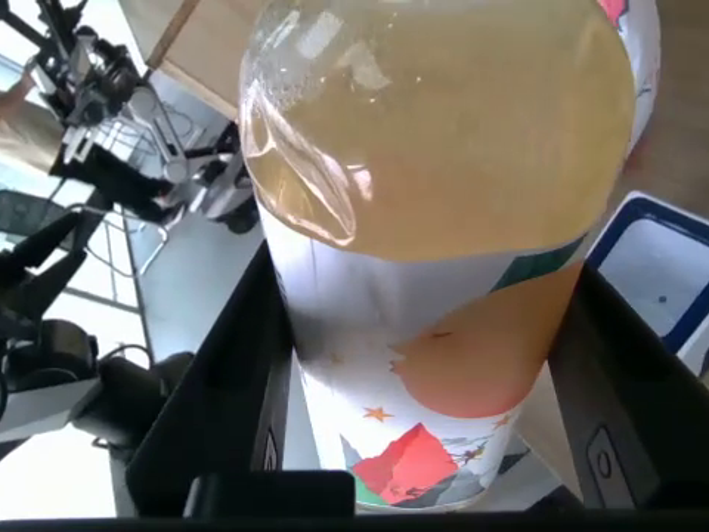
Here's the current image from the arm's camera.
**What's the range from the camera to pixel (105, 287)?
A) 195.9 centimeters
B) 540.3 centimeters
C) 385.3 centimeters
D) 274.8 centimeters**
D)

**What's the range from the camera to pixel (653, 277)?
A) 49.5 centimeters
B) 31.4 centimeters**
B)

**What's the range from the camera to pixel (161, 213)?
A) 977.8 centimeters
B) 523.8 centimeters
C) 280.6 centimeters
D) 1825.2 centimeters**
C)

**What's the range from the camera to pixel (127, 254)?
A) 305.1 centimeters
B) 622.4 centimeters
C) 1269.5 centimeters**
A)

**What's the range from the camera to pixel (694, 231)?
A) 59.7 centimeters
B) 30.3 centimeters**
B)

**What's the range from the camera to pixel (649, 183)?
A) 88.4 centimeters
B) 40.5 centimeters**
B)

